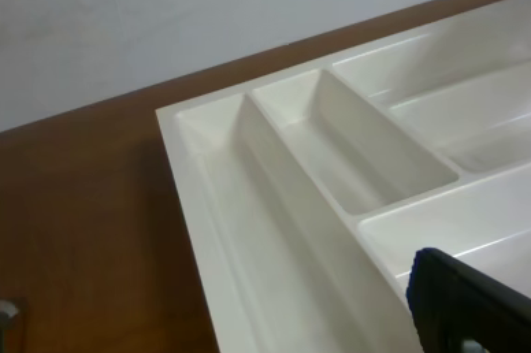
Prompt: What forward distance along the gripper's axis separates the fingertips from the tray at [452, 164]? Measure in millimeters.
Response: 172 millimetres

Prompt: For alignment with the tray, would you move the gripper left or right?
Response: right

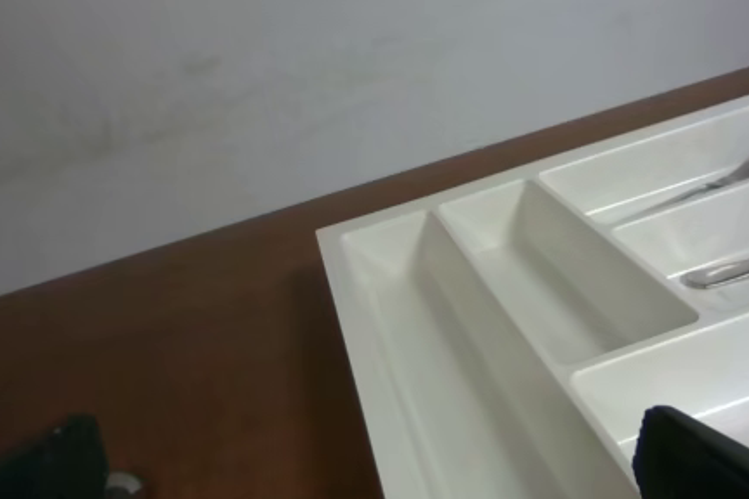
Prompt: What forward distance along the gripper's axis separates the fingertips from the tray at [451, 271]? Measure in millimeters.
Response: 284 millimetres

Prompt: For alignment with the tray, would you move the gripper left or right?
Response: right

